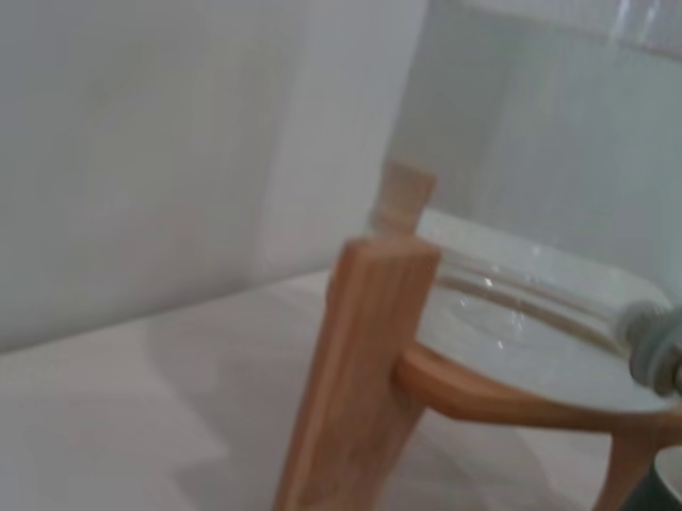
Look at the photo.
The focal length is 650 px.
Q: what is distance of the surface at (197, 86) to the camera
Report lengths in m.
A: 0.342 m
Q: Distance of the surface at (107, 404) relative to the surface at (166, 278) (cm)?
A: 10.0 cm
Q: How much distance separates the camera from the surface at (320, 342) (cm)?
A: 20.6 cm
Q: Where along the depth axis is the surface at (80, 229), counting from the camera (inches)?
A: 13.0 in
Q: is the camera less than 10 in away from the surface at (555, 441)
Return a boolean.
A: False
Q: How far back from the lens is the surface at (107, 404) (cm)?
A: 31.1 cm
